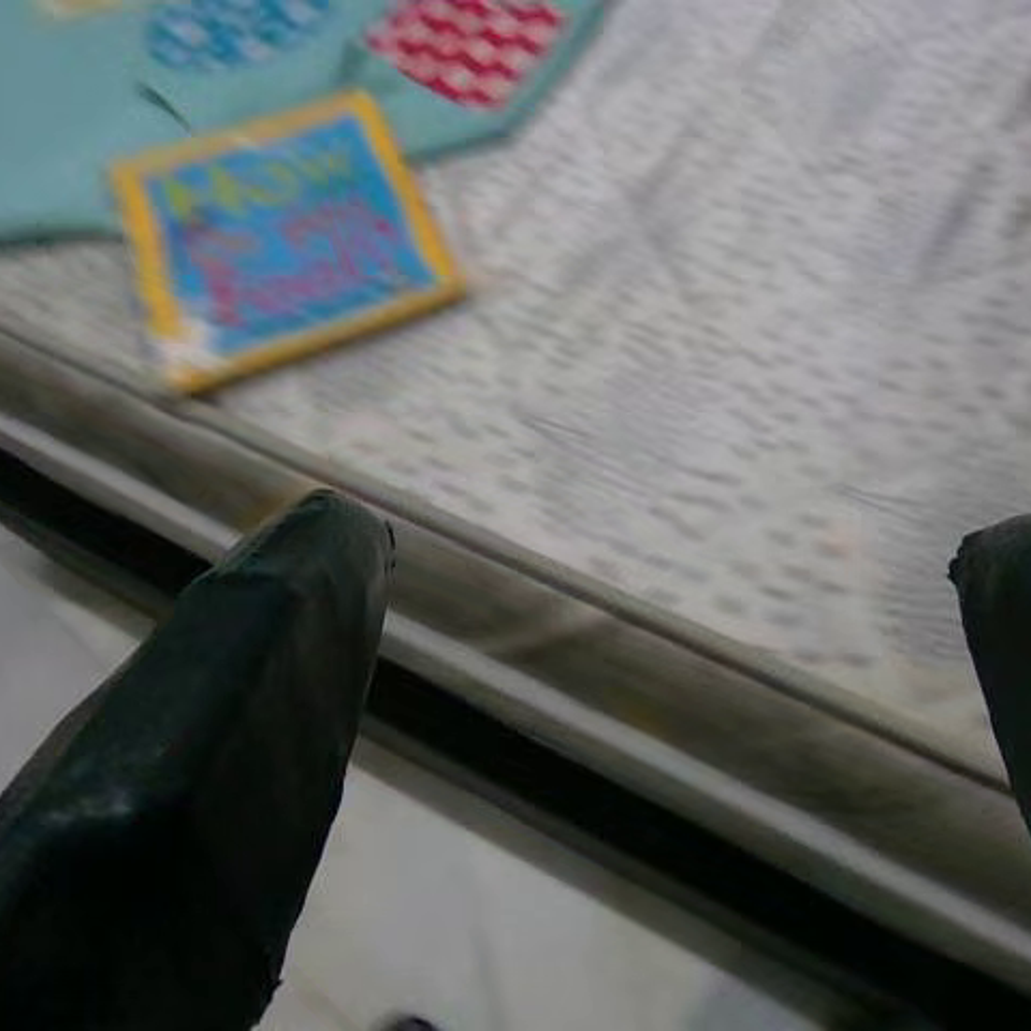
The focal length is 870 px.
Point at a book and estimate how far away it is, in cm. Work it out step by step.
Position in the image: (282, 230)
Opposite edges: (137, 284), (415, 187)
Size in pixels = sqrt((415 - 137)**2 + (284 - 187)**2) = 294 px
Real size ~ 16.0 cm
Depth = focal length * real size / size in pixels = 870 * 16.0 / 294 = 47.3 cm
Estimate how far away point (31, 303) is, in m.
0.495
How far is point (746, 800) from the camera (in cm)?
36.4
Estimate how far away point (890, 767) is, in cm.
31.9
